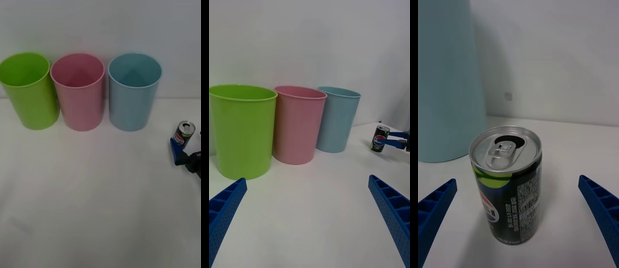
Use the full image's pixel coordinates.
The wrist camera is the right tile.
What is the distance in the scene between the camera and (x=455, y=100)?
8.58 inches

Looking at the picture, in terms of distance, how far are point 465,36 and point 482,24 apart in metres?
0.11

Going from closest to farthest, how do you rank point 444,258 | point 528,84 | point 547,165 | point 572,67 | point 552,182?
point 444,258, point 552,182, point 547,165, point 572,67, point 528,84

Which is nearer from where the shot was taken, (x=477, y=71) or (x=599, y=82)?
(x=477, y=71)

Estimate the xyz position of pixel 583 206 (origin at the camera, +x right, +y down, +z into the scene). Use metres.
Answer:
(0.075, 0.081, 0.185)

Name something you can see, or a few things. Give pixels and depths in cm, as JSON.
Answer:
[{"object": "can", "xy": [508, 184], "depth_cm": 10.4}, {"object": "blue bin", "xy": [447, 83], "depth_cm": 20.2}]

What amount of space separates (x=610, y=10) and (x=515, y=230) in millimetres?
303

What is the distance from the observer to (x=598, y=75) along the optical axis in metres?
0.28

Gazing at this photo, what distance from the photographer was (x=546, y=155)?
259mm

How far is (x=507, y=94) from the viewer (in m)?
0.34

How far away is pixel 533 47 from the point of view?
28.1cm

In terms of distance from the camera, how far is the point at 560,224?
0.558ft

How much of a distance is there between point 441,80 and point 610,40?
25.2cm

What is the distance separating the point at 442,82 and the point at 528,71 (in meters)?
0.16

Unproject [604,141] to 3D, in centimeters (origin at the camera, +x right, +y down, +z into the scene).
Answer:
(15.0, 1.1, 28.0)

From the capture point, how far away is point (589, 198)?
121mm

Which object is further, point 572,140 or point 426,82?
point 572,140

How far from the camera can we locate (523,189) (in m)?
0.11
